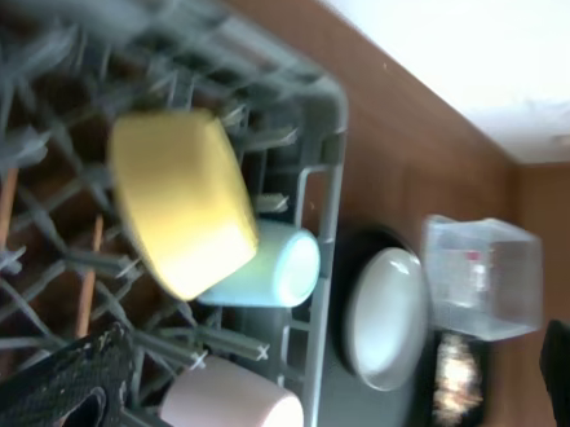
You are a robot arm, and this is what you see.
To aim at the dishwasher rack at pixel (x=73, y=43), where should the TCP go, across and up or down? Tell me briefly.
Answer:
Correction is 7.0 inches left and 1.6 inches up.
In the direction the gripper is pointing, how far off is the dishwasher rack at pixel (x=73, y=43)? Tell me briefly.
Answer:
Roughly 8.7 inches ahead of the tips.
